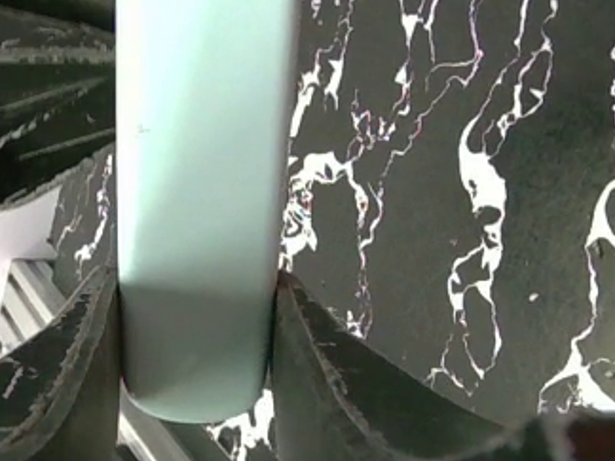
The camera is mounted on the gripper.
Q: depth of the spot at pixel 555,207
Use centimeters.
A: 25.1 centimetres.
Q: Can you tell how far the spot at pixel 350,281 is from the camera in centimeters?
A: 31.4 centimetres.
Q: what is distance of the spot at pixel 545,147 to the camera
Use centimeters.
A: 25.3 centimetres.
Q: how much further back is the spot at pixel 511,313 compared to the spot at pixel 52,52
Use centimeters.
A: 8.7 centimetres.
Q: How far away does the spot at pixel 139,40 sit from the point where this was shot in centimeters?
A: 10.8 centimetres.
Q: Next, the distance between the spot at pixel 433,368 and the spot at pixel 52,52. Use centimeters.
A: 18.0 centimetres.
